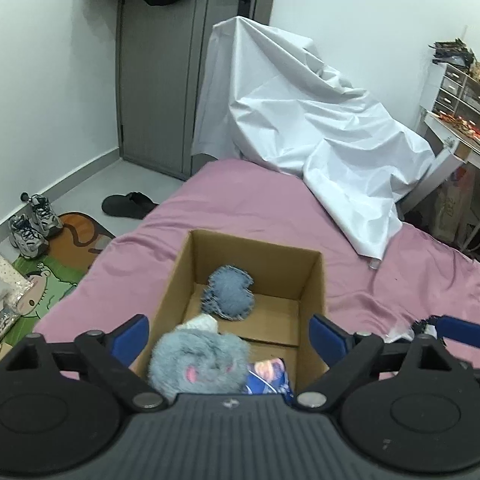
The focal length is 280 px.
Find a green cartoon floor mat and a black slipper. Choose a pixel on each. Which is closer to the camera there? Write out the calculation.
Green cartoon floor mat: pixel (44, 278), depth ≈ 83.9 cm
Black slipper: pixel (127, 205), depth ≈ 110.6 cm
Depths: 83.9 < 110.6
Closer to the camera: green cartoon floor mat
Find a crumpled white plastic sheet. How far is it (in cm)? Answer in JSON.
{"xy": [312, 124], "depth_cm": 65.6}
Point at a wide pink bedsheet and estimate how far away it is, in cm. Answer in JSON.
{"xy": [255, 210], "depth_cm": 48.8}
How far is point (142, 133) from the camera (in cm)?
132.1
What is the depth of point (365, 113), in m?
0.71
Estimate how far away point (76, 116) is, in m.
1.07
